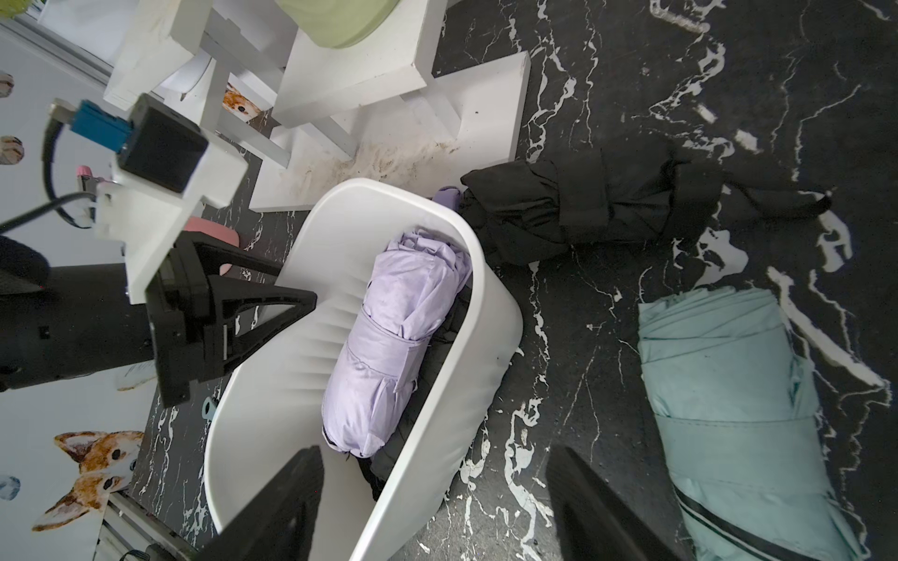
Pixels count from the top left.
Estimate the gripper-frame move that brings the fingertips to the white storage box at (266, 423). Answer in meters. Left: 0.144 meters, down: 0.128 meters, forward: 0.124 meters
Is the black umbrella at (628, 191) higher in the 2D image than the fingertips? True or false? True
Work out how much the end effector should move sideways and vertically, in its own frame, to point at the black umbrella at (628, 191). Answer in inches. Right: 5.1 inches, up: 1.8 inches
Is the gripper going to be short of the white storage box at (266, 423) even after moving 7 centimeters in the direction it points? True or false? True
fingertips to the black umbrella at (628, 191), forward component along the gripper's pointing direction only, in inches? 6.1 inches
